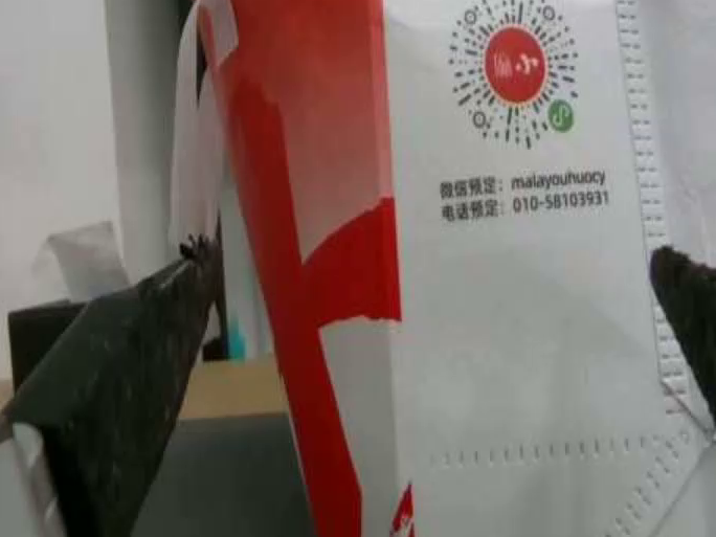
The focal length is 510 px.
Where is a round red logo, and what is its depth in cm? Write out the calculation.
Location: (513, 58)
Edges: (485, 65), (545, 65)
Size in the image = 545 - 485 = 60 px
Real size ≈ 2.2 cm
Depth = focal length * real size / size in the image = 510 * 2.2 / 60 = 18.7 cm
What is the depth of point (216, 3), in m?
0.236
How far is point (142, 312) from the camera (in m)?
0.089
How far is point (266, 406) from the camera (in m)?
0.605
